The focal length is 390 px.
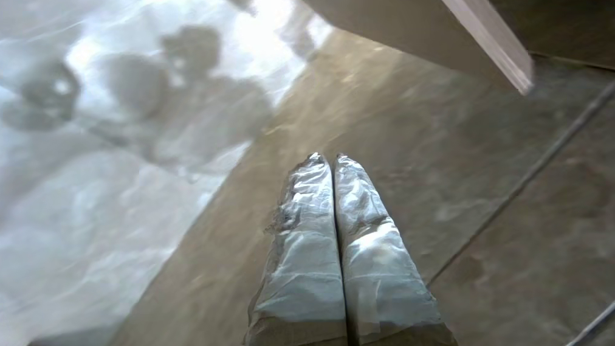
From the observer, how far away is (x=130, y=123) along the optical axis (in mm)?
598

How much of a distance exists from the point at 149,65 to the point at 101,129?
0.411 feet

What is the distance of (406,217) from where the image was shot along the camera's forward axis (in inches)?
12.82

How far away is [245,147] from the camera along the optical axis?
2.261 feet

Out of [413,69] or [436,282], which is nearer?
[436,282]

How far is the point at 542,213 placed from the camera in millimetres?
239

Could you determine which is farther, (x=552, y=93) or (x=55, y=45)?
(x=55, y=45)

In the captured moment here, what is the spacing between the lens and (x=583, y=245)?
8.35 inches

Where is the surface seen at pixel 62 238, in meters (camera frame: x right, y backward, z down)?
(-0.426, -0.661, 0.114)

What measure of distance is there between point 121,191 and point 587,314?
0.649 m

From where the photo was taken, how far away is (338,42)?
0.590 m

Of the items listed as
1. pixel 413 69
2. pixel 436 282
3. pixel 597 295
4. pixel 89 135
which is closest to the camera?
pixel 597 295

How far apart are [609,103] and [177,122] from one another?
549mm

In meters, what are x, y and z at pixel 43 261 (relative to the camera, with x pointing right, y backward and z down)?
(-0.466, -0.667, 0.155)

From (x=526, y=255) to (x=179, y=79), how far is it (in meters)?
0.521

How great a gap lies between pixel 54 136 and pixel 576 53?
63.5 centimetres

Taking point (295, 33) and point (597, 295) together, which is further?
point (295, 33)

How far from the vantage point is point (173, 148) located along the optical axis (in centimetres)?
64.2

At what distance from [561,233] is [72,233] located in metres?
0.710

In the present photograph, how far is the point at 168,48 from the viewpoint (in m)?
0.567

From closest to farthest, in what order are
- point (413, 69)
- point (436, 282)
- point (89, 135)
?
point (436, 282)
point (413, 69)
point (89, 135)

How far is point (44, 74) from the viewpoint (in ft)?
1.743

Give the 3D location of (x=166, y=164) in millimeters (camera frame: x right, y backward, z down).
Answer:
(-237, -655, -14)
